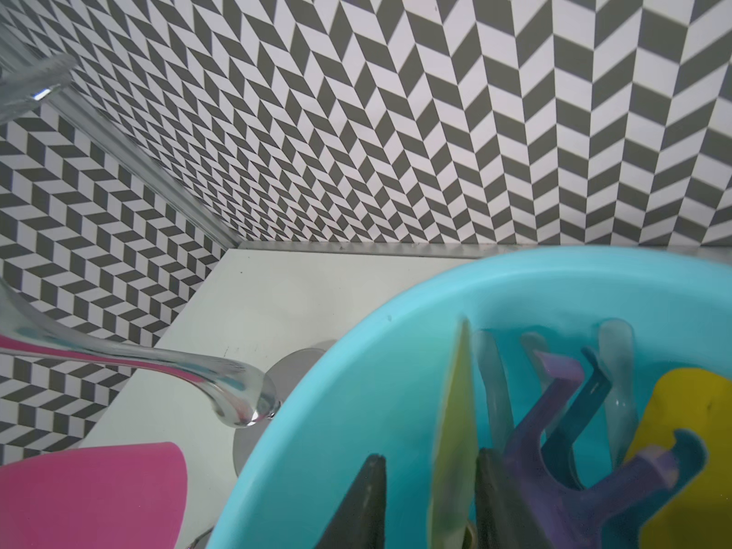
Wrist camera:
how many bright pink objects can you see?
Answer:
There is one, at the lower left.
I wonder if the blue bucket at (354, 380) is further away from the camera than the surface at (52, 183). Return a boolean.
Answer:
False
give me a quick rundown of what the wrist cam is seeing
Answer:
The camera looks down into a light blue round container holding purple, yellow, pale green and translucent items. A shiny curved rod and part of a pink object are on the left, with dark gripper tips at the bottom edge. Behind it all are a white surface and walls with a black-and-white zigzag pattern.
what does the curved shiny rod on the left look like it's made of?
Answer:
Polished metal, probably chrome-plated
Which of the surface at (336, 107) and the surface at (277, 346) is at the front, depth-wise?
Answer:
The surface at (336, 107), I think.
